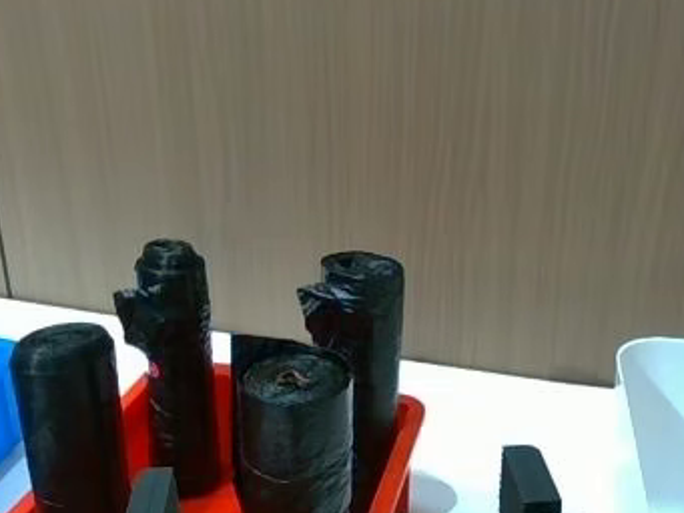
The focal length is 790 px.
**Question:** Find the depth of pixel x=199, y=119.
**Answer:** 0.635 meters

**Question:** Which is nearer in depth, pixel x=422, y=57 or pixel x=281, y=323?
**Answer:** pixel x=422, y=57

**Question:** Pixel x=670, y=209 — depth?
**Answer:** 0.557 meters

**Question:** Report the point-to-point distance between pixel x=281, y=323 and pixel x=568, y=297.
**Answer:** 0.241 meters

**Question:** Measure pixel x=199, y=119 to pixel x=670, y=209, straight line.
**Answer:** 0.363 meters

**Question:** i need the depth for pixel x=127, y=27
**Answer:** 0.623 meters

